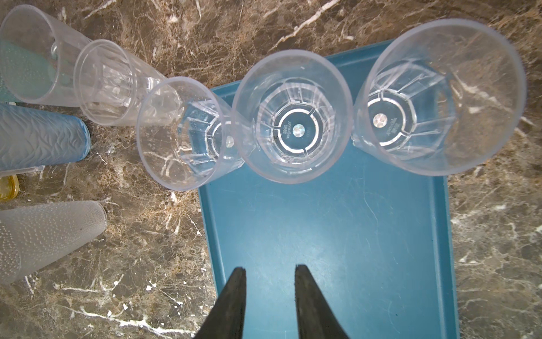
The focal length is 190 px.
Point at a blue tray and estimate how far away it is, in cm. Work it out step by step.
Pixel: (360, 223)
Opposite edges: (210, 256), (451, 237)
Apparent span = √((451 - 210)² + (256 - 237)²) = 242 px
Actual span ≈ 27.3 cm
Depth = focal length · actual span / apparent span = 190 · 27.3 / 242 = 21.4 cm
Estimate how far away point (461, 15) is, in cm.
18.1
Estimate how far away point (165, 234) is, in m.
0.279
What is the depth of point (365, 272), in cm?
21.8
